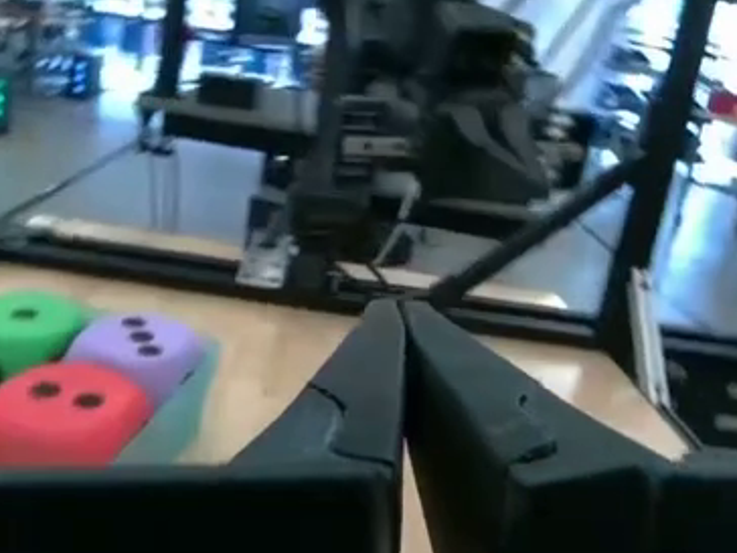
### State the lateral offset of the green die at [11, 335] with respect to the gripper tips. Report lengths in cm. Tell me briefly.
Probably 22.7 cm to the left.

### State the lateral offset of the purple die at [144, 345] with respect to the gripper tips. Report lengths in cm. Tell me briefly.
Probably 14.2 cm to the left.

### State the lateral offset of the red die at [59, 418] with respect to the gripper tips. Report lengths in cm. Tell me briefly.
Probably 16.1 cm to the left.

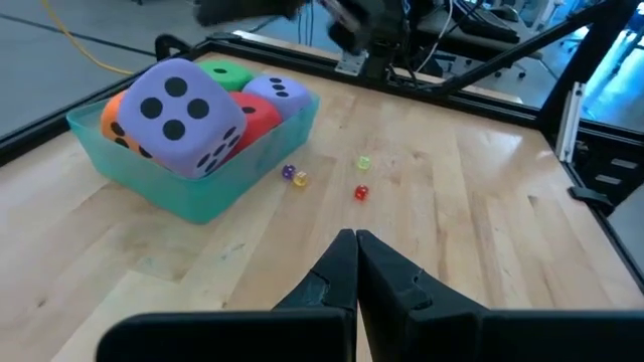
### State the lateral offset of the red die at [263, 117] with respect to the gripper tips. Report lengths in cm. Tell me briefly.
Probably 8.1 cm to the left.

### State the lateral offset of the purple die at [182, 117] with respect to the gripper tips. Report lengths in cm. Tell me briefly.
Probably 13.6 cm to the left.

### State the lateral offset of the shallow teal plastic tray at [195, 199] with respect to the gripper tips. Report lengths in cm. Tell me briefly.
Probably 13.4 cm to the left.

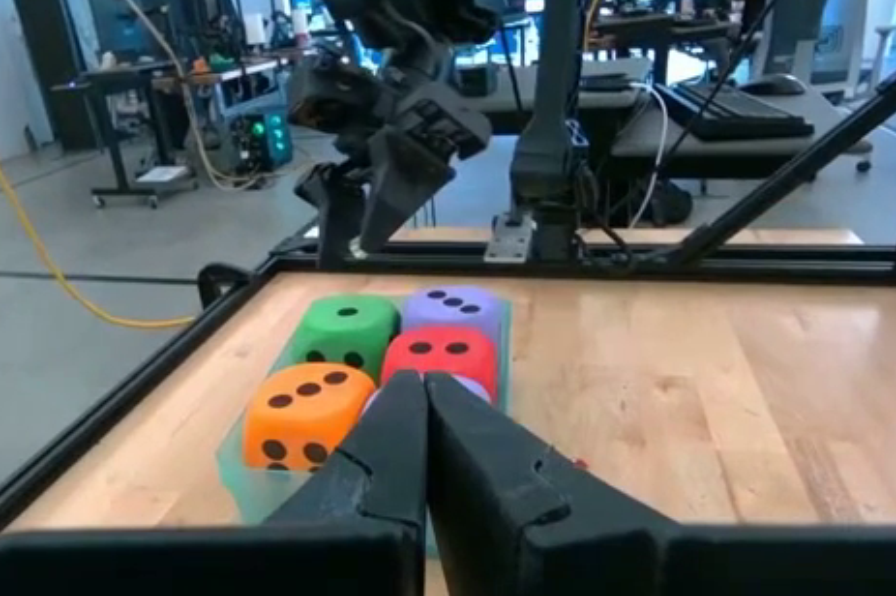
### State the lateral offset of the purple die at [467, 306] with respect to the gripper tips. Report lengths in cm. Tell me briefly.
Probably 7.5 cm to the right.

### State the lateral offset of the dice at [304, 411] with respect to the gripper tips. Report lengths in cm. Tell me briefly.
Probably 4.9 cm to the left.

